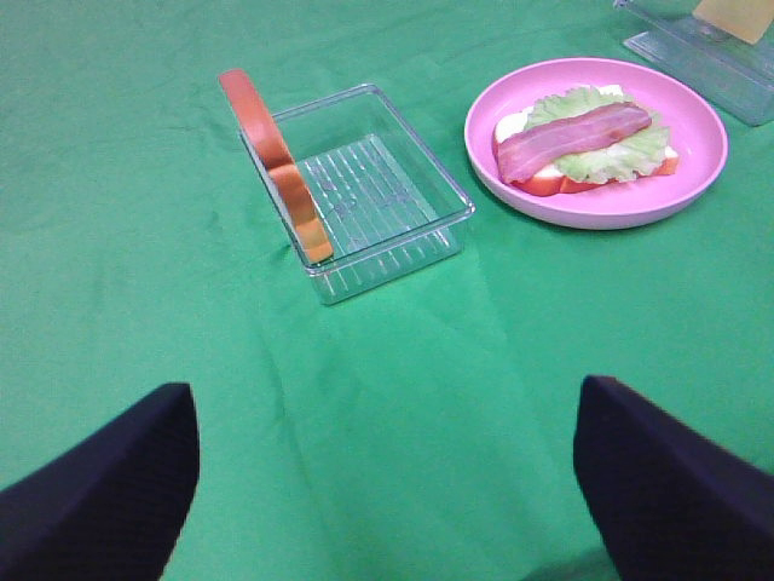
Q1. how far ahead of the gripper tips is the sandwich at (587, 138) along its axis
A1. 38 cm

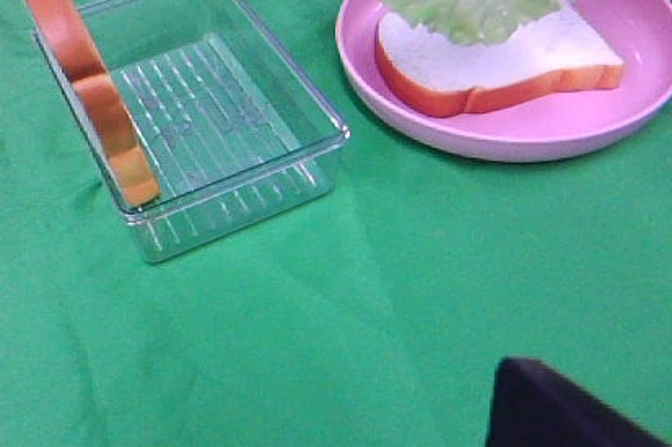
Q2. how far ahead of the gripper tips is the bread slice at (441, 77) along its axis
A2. 38 cm

